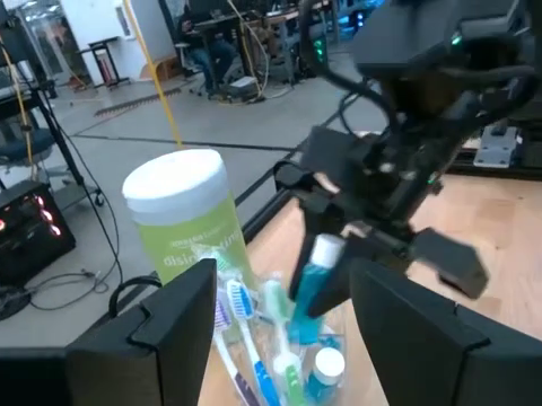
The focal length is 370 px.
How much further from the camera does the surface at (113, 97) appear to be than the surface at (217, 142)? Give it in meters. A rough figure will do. About 2.2 metres
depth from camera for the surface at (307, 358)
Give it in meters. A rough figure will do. About 0.3 metres
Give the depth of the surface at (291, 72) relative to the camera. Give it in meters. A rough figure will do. About 5.0 metres
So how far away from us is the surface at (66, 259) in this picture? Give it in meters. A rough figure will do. About 2.3 metres
